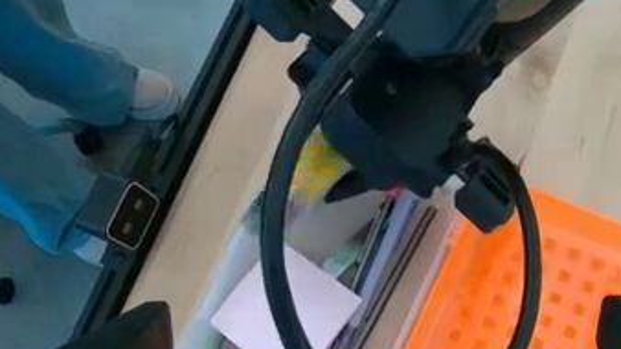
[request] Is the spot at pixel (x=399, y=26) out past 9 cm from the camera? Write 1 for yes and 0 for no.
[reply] 1
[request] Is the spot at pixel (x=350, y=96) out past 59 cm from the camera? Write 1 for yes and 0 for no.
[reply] 0
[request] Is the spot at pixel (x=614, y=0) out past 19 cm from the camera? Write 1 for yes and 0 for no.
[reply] 1
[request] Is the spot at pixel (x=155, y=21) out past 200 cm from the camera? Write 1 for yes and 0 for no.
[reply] 0
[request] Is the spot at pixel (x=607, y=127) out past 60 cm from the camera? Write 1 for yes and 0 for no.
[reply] 0
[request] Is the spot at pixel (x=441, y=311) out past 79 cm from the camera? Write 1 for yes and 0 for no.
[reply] 0
